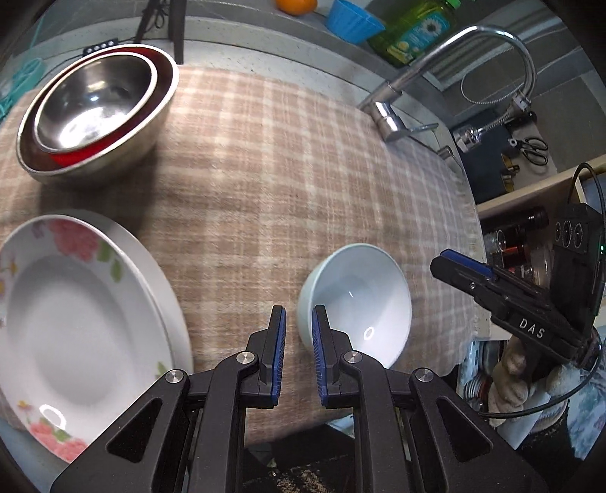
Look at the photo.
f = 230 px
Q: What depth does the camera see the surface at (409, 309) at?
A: 19.4cm
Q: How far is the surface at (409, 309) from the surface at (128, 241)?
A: 23.8cm
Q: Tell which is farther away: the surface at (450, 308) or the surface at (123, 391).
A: the surface at (450, 308)
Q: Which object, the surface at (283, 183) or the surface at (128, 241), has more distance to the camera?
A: the surface at (283, 183)
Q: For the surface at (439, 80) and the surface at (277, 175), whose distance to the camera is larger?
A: the surface at (439, 80)
